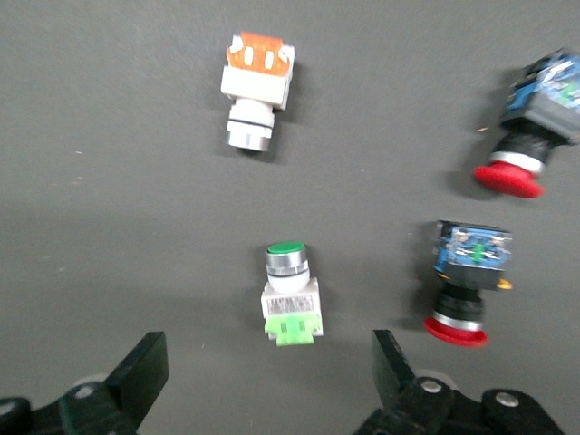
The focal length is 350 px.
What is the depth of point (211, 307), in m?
0.257
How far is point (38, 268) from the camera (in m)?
0.258
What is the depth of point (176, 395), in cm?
27.0
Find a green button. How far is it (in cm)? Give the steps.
Location: (286, 246)
Edge pixels: (267, 250), (303, 245)
Apparent span = √((303 - 267)² + (250 - 245)²) = 36 px
Real span ≈ 2.4 cm
Distance from the camera = focal length × real span / apparent span = 350 × 2.4 / 36 = 23.3 cm
